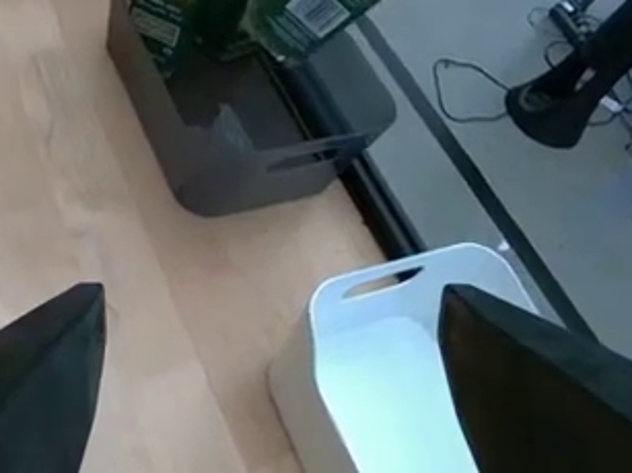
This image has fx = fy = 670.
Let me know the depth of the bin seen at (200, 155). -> 0.39 meters
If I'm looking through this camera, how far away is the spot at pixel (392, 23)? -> 2.20 meters
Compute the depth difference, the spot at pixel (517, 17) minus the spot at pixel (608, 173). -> 0.34 meters
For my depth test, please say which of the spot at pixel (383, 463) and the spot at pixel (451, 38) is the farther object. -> The spot at pixel (451, 38)
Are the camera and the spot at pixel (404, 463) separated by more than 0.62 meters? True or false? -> False
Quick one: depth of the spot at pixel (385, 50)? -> 2.11 meters
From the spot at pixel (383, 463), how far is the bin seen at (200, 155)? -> 0.20 meters
